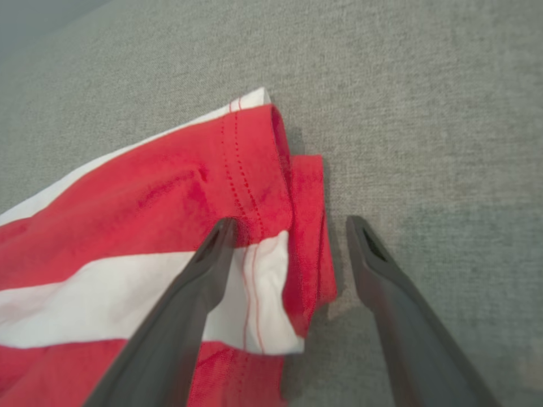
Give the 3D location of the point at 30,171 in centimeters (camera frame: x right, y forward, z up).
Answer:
(-16.8, 19.5, 2.2)

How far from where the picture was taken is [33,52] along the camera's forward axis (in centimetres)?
25.8

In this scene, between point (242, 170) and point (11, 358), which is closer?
point (242, 170)

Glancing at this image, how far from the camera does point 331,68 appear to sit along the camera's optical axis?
11.6 centimetres

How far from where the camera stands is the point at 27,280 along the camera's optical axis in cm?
13.7

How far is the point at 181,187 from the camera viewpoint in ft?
0.376

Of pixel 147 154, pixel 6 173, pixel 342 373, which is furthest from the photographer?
pixel 6 173

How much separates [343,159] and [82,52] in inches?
8.83

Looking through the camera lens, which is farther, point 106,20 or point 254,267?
point 106,20

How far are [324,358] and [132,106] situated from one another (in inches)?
6.44

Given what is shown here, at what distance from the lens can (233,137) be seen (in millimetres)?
103

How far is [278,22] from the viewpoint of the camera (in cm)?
13.5

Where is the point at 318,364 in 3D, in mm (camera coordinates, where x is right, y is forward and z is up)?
(16, 94, -55)

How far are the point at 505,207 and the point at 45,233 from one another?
0.598ft

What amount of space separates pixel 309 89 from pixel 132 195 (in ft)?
0.284

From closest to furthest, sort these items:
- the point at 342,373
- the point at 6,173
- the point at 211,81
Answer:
the point at 342,373
the point at 211,81
the point at 6,173

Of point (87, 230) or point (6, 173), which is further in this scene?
point (6, 173)

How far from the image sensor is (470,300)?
80 millimetres

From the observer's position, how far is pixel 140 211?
0.389 feet

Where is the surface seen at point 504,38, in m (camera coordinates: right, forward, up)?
(0.082, 0.092, 0.058)

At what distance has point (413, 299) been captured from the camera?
67 mm

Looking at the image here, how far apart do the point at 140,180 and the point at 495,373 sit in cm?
14.1
